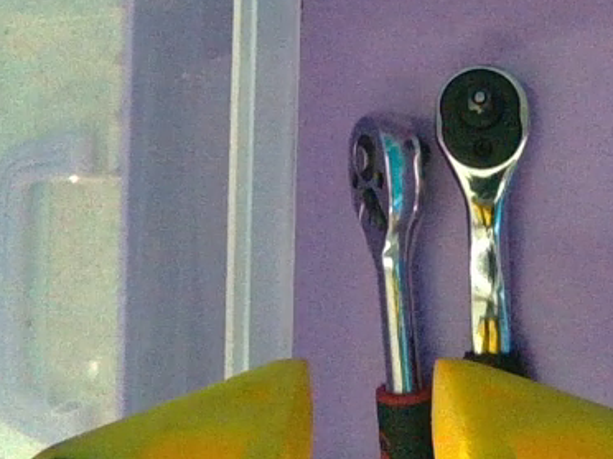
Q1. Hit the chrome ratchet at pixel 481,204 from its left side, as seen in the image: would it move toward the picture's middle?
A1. no

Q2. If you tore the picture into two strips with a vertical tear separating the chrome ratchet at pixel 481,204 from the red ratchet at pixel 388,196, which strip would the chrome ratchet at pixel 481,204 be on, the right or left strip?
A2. right

